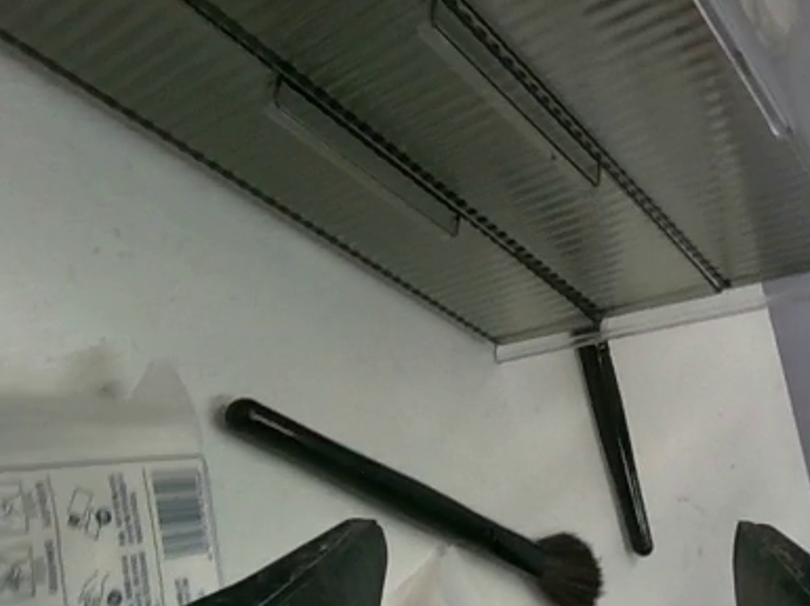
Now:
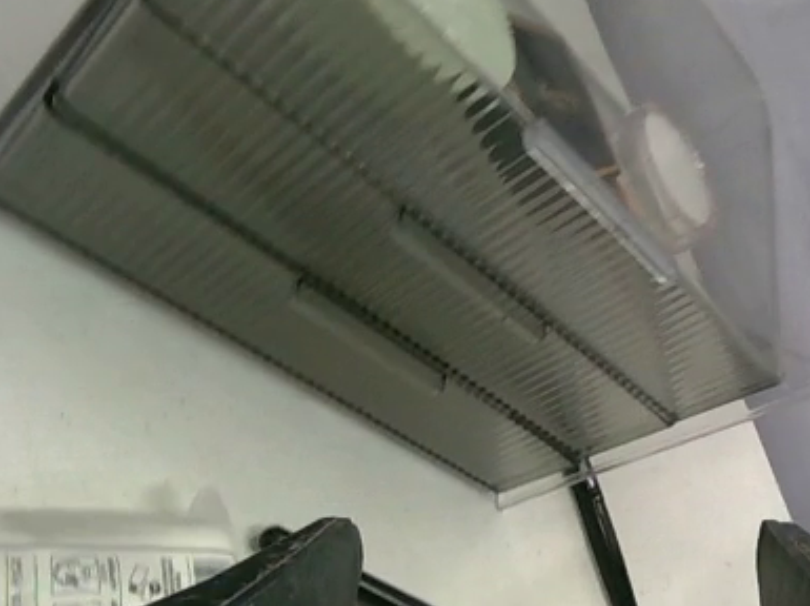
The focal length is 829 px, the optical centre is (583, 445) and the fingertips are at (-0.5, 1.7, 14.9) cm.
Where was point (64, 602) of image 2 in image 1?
out of view
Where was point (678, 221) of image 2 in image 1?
[763, 29]
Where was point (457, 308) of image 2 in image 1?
[488, 136]
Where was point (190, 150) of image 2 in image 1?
out of view
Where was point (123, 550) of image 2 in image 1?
[56, 468]
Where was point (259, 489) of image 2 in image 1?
[221, 349]
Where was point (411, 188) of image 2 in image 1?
out of view
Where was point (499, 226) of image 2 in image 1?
[565, 31]
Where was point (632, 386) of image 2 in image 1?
[689, 246]
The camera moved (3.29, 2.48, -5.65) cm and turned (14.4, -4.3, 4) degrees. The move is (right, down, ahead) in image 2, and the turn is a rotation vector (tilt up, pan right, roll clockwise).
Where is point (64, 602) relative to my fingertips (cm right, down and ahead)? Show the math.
In image 1: out of view, so can't triangulate
Depth by eye ≈ 20.3 cm
Right of the camera ≈ -12.9 cm
Down from the camera ≈ 3.9 cm
From the fingertips = (right, down, depth) - fingertips = (-12.9, 3.9, 20.3) - (-0.5, 1.7, 14.9) = (-12.4, 2.2, 5.4) cm
If I closed now, would that point be between the fingertips? no
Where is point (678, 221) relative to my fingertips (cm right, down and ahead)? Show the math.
In image 1: (763, 29)
Lens distortion: small
With the camera's turn undone = (763, 29) rotated by (-14.4, 4.3, -4) degrees = (790, 248)
Parallax in x = 790 - 678 = 112 px
Pixels from centre = 790 - 583 = 207 px
Depth = (focal length * move right - pixels from centre * move ahead) / parallax = (829 * 3.29 - 207 * (-5.65)) / 112 = (2727.41 - (-1169.55)) / 112 = 3896.96 / 112 = 34.8 cm
Right of the camera = (x - centre x) * depth / focal length = (678 - 583) * 34.8 / 829 = 4.0 cm
Down from the camera = (y - centre y) * depth / focal length = (221 - 445) * 34.8 / 829 = -9.4 cm
From the fingertips = (right, down, depth) - fingertips = (4.0, -9.4, 34.8) - (-0.5, 1.7, 14.9) = (4.5, -11.1, 19.9) cm
If I closed now, would that point be between the fingertips? no
